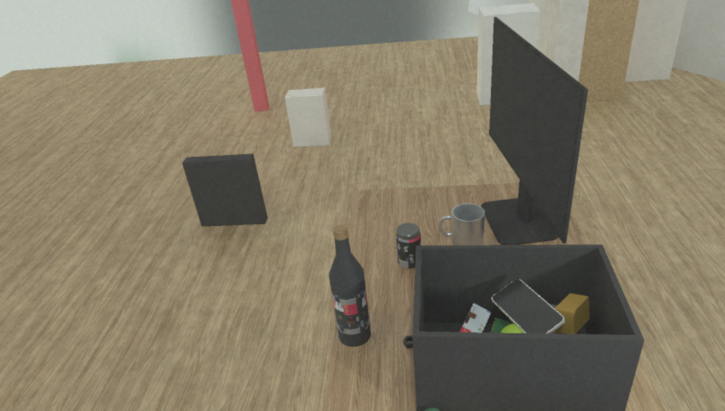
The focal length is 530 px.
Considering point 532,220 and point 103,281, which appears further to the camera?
point 103,281

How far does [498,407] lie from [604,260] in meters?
0.352

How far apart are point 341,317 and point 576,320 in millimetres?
480

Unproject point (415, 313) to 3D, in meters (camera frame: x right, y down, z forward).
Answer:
(0.096, 0.198, 0.974)

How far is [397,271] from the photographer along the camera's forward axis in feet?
4.662

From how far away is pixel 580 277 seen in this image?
3.709ft

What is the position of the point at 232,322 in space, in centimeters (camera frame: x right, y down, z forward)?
(-53.4, 47.8, 218.3)

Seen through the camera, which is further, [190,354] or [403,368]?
[190,354]

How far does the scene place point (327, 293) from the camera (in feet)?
7.479

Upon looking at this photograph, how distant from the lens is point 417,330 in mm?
939

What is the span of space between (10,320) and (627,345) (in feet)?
8.034

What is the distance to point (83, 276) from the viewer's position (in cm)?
253.4

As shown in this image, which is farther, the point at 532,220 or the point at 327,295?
the point at 327,295

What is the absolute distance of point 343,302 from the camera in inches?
44.91

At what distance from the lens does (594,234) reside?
245.3cm

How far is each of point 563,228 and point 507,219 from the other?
1.127 feet

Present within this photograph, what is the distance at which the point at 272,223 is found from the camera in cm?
277.6
